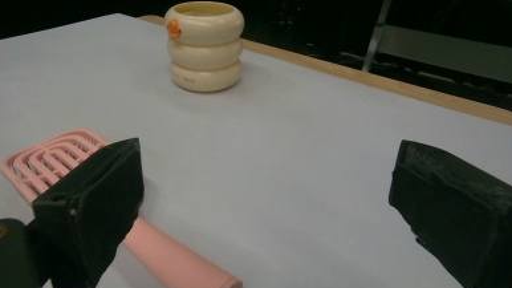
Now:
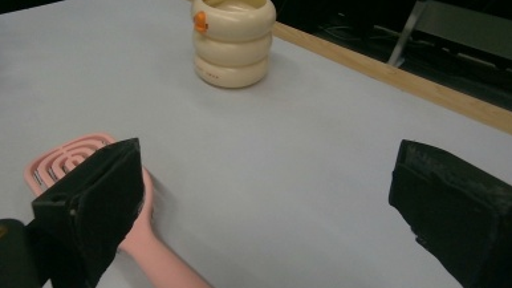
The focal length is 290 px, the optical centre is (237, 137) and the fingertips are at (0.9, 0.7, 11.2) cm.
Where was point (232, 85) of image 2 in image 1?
[208, 89]
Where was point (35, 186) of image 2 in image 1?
[13, 178]
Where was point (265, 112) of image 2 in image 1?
[242, 109]
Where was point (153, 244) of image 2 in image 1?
[143, 229]
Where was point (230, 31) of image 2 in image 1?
[202, 35]
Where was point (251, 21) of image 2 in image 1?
[221, 26]
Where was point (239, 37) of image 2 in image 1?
[211, 41]
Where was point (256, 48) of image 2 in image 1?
[228, 51]
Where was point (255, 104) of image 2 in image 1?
[232, 104]
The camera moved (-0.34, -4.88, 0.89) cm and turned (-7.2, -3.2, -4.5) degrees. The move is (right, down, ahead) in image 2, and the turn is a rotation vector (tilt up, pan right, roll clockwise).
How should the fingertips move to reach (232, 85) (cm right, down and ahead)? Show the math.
In image 1: (208, 89)
Lens distortion: small
Corrected for the turn = (208, 89) rotated by (7.2, 3.2, 4.5) degrees = (229, 49)
Shift in y = 49 − 85 = -36 px
Pixels from centre = 49 − 137 = -88 px
Depth = (focal length × move down − pixels from centre × move ahead) ÷ shift = (290 × (-4.88) − (-88) × 0.89) ÷ (-36) = (-1415.2 − (-78.32)) ÷ (-36) = -1336.88 ÷ (-36) = 37.1 cm
Right of the camera = (x − centre x) × depth ÷ focal length = (232 − 237) × 37.1 ÷ 290 = -0.6 cm
Down from the camera = (y − centre y) × depth ÷ focal length = (85 − 137) × 37.1 ÷ 290 = -6.7 cm
Offset = (right, down, depth) − fingertips = (-0.6, -6.7, 37.1) − (0.9, 0.7, 11.2) = (-1.5, -7.4, 25.9) cm
Between the fingers? no
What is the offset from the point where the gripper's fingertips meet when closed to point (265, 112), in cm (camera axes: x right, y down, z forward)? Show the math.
In image 1: (242, 109)
Lens distortion: small
Corrected for the turn = (242, 109) rotated by (7.2, 3.2, 4.5) degrees = (262, 73)
Shift in y = 73 − 112 = -39 px
Pixels from centre = 73 − 137 = -64 px
Depth = (focal length × move down − pixels from centre × move ahead) ÷ shift = (290 × (-4.88) − (-64) × 0.89) ÷ (-39) = (-1415.2 − (-56.96)) ÷ (-39) = -1358.24 ÷ (-39) = 34.8 cm
Right of the camera ≈ 3.5 cm
Down from the camera ≈ -3.1 cm
Offset = (right, down, depth) − fingertips = (3.5, -3.1, 34.8) − (0.9, 0.7, 11.2) = (2.6, -3.8, 23.6) cm
Between the fingers? no
